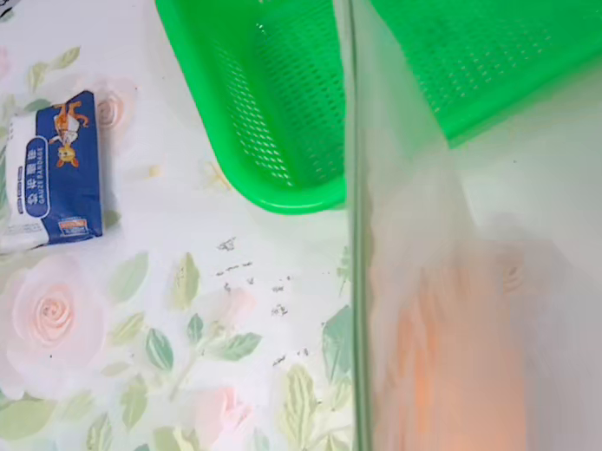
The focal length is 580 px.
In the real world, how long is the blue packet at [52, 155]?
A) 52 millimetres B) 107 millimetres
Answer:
B
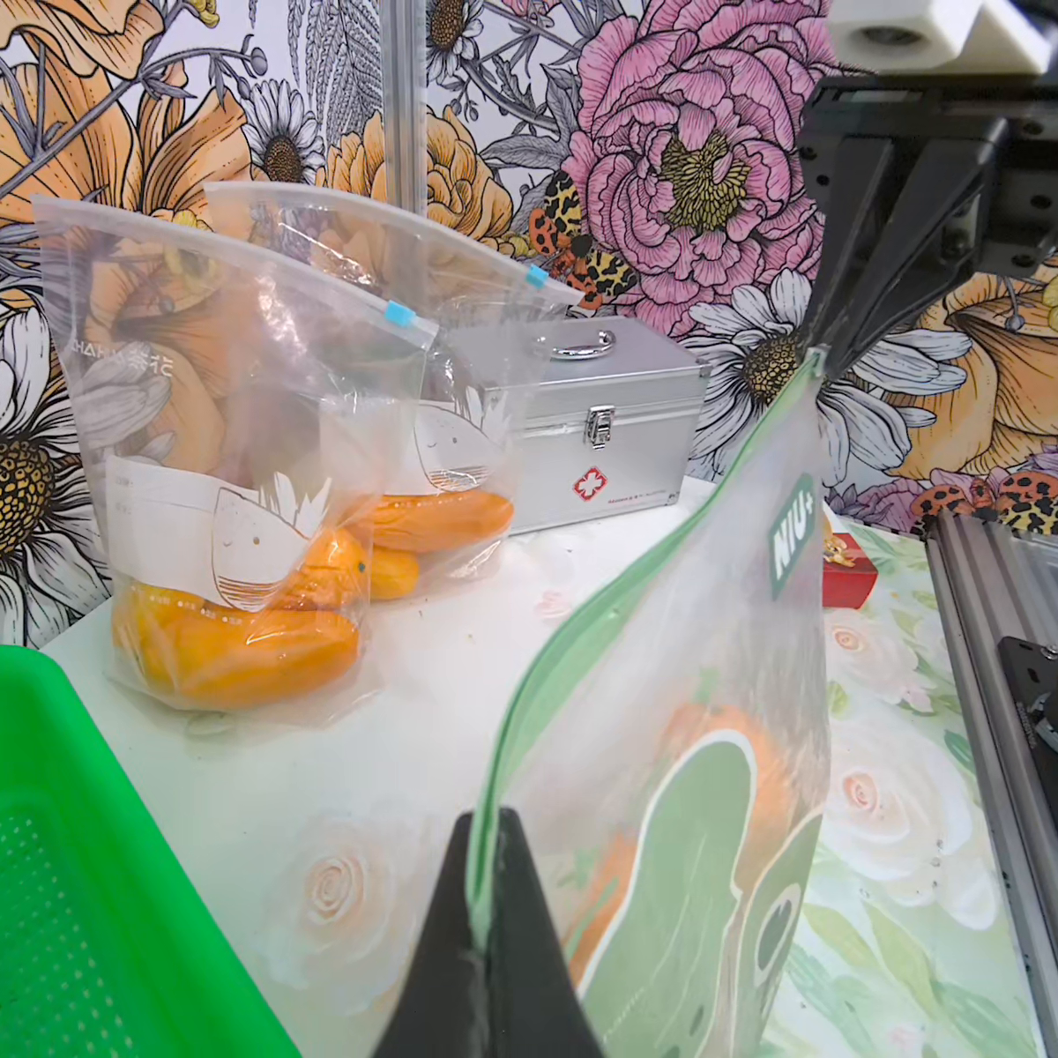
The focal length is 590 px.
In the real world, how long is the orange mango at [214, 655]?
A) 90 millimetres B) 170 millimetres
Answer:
B
